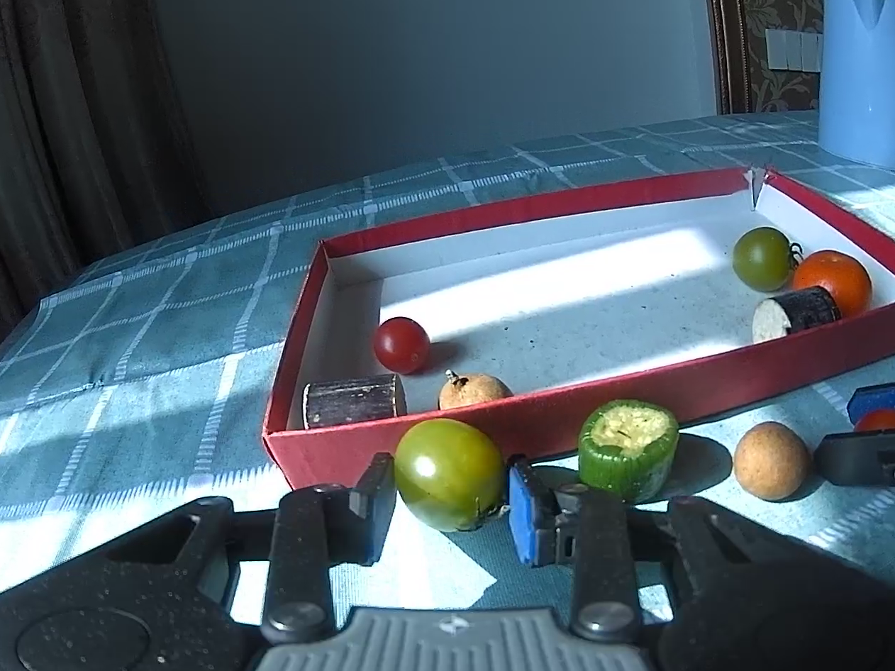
In a camera frame with z pointing forward, is the z-offset from the green tomato near <448, 483> to the red cherry tomato near <402, 345> negative or positive?
1. positive
2. negative
1
To close the gap between the orange near <831, 282> and the red cherry tomato near <402, 345> by moving only the red cherry tomato near <402, 345>, which way should the arm slide it in the image, left or right?
1. left
2. right
2
Would shifting the orange near <831, 282> to the right, in the camera's view, reduce its clearance from the red cherry tomato near <402, 345>?
1. no
2. yes
1
If the tan longan were turned to face toward the green tomato near <448, 483>, which way would it face in the image, left or right?
1. right
2. left
2
Which direction of camera yaw, right or left, would bring the tan longan closer to the middle of the image?
1. right
2. left
1
Turn the image a quarter turn counterclockwise. Which of the tan longan or the red cherry tomato near <402, 345> would then be further left?
1. the tan longan
2. the red cherry tomato
2
